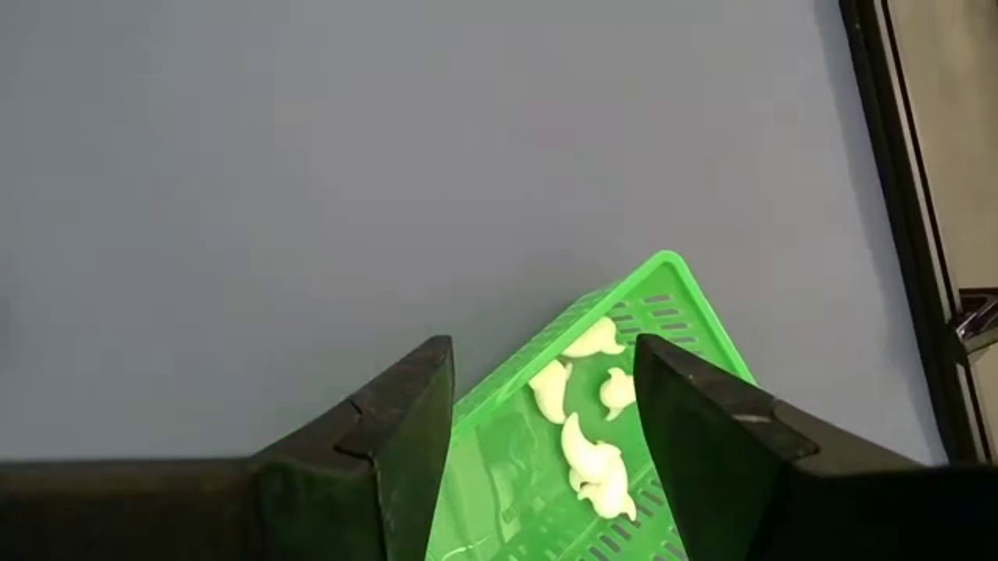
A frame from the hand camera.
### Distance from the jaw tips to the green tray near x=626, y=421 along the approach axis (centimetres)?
10.3 cm.

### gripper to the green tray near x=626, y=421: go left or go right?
Right.

